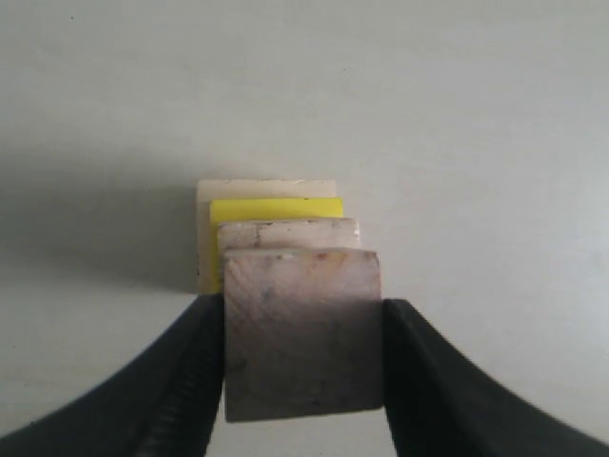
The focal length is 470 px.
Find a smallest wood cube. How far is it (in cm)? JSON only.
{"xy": [305, 314], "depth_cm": 10.4}
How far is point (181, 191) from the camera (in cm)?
33.6
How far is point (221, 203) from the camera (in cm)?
20.3
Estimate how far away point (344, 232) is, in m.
0.162
